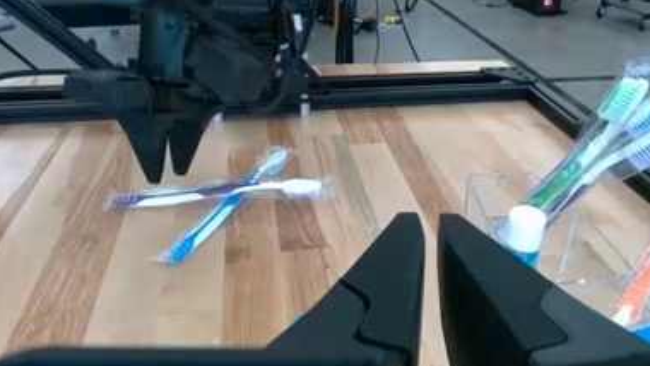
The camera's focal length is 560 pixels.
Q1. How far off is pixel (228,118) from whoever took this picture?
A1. Pixel (228,118) has a depth from the camera of 692 mm.

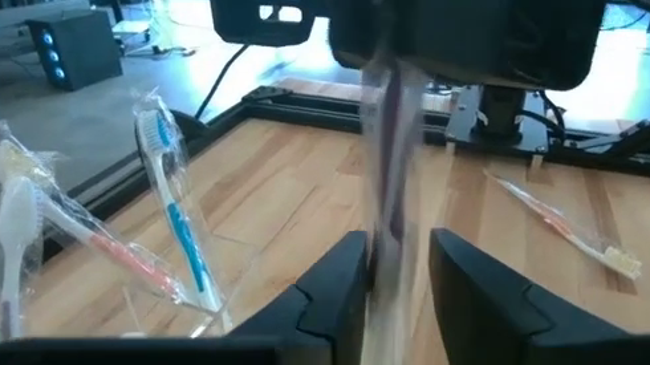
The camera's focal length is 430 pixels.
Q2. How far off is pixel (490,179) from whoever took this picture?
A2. Pixel (490,179) has a depth from the camera of 491 mm.

